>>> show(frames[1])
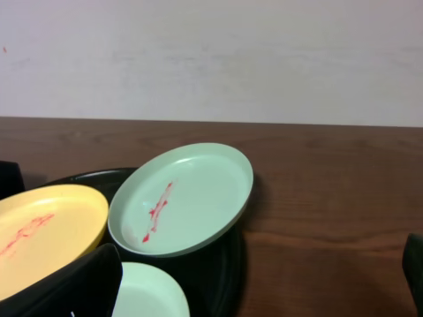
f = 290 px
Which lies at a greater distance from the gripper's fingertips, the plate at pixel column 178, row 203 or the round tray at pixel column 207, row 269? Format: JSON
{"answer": "plate"}
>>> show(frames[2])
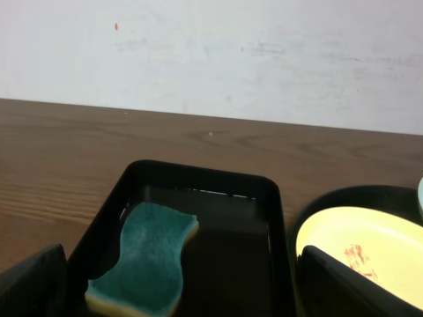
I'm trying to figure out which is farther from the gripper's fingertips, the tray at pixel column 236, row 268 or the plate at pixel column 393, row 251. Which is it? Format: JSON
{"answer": "plate"}
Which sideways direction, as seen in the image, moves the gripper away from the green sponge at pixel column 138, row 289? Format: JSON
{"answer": "right"}
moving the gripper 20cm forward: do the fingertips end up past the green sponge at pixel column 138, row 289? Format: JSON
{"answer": true}
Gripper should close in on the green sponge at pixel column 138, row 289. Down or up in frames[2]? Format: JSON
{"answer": "down"}
